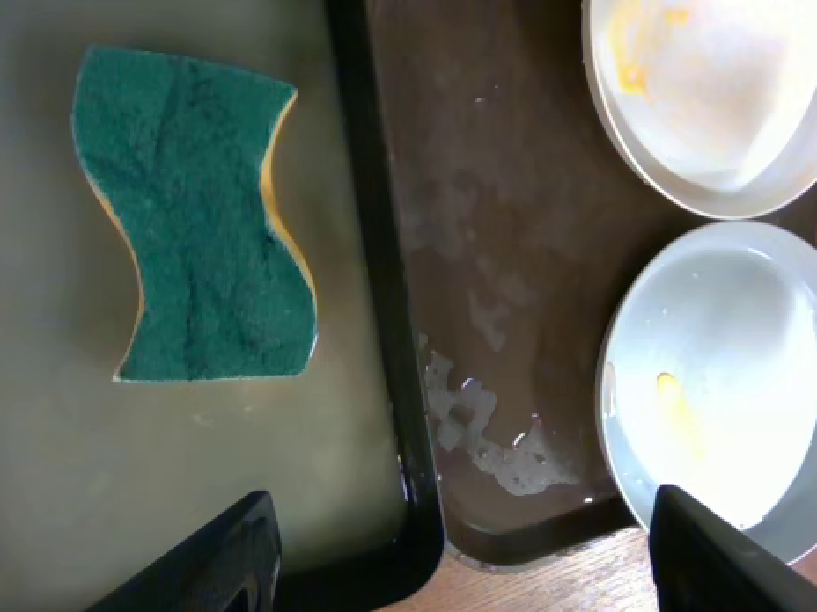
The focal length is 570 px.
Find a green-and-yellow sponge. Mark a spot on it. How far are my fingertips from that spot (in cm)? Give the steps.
Where the fingertips would meet: pixel (462, 519), depth ≈ 9.5 cm
Green-and-yellow sponge: pixel (175, 115), depth ≈ 19.8 cm
Ahead = object depth - fingertip depth = 19.8 - 9.5 = 10.3 cm
Right of the fingertips ≈ -10.1 cm
Down from the fingertips ≈ -10.4 cm
Straight-line distance = √(ahead² + right² + down²) = √(10.3² + (-10.1)² + (-10.4)²) = 17.8 cm
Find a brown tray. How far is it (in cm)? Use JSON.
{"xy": [534, 225], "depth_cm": 28.1}
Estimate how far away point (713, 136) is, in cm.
30.9
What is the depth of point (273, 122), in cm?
21.1
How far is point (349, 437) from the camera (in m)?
0.254
